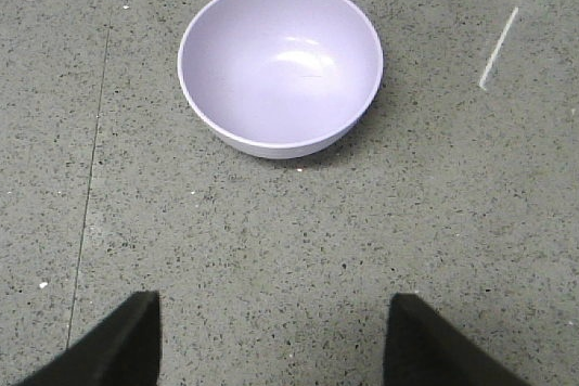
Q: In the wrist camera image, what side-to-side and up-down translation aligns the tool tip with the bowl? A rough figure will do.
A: 1 cm right / 2 cm up
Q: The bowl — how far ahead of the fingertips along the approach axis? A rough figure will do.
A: 31 cm
